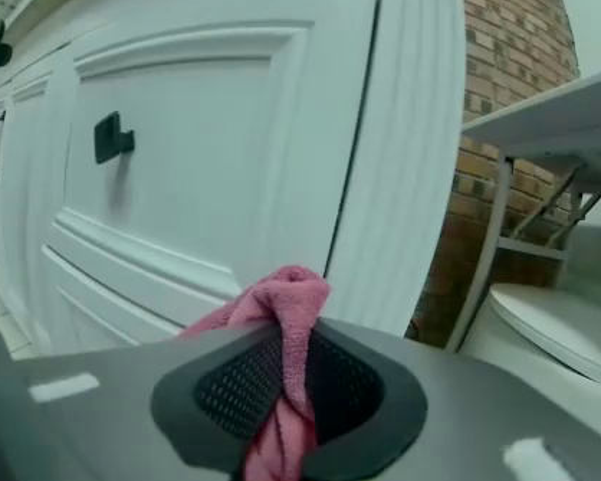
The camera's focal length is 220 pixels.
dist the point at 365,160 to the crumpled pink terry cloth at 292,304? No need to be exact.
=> 76 millimetres
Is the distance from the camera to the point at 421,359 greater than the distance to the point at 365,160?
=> Nope.
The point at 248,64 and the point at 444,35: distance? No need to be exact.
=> roughly 108 millimetres
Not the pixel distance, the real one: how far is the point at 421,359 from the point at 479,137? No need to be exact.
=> My estimate is 561 millimetres.
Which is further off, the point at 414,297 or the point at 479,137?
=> The point at 479,137 is the more distant one.
